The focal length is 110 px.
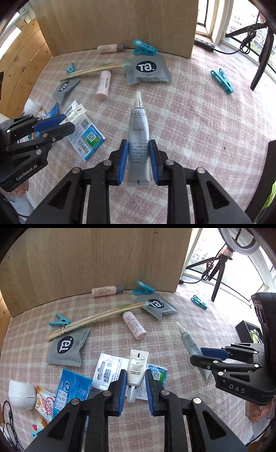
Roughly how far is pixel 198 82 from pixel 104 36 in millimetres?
231

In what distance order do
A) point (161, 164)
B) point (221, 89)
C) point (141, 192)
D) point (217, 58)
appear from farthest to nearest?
point (217, 58) > point (221, 89) > point (141, 192) > point (161, 164)

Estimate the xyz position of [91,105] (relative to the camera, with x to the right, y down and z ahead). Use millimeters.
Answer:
(-83, -17, 175)

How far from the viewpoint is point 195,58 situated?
0.172 m

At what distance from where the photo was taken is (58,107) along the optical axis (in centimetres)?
19.3

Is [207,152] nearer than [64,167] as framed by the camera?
Yes

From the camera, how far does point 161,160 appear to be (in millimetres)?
83

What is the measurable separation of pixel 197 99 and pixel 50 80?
402mm

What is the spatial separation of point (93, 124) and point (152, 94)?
4.04 inches

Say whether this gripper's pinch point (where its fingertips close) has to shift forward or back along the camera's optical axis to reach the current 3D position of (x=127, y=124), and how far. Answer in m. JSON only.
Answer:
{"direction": "forward", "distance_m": 0.023}

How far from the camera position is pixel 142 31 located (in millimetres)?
159

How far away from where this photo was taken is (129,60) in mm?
187

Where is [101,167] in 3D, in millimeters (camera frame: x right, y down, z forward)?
(-28, 40, 70)

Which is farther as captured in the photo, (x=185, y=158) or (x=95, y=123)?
(x=95, y=123)

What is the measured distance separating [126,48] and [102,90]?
131 millimetres

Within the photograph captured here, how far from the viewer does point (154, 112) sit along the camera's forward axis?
15.1cm

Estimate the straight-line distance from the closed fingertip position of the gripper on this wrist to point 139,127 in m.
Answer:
0.023

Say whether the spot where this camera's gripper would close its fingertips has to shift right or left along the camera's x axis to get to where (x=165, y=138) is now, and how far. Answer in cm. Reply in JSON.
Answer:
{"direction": "right", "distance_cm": 3.6}

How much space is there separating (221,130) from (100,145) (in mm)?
185

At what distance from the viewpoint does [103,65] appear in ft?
0.582

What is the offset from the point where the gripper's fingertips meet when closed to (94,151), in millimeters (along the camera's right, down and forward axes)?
(-68, 21, 18)

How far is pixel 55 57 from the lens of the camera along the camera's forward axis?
1.010ft

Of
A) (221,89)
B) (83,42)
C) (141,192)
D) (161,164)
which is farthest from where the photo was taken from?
(83,42)

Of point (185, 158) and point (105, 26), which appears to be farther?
point (105, 26)

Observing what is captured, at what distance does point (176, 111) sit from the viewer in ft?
0.479

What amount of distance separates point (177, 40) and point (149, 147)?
0.187 metres

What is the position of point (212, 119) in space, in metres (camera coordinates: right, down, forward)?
(0.111, 0.007, 0.131)
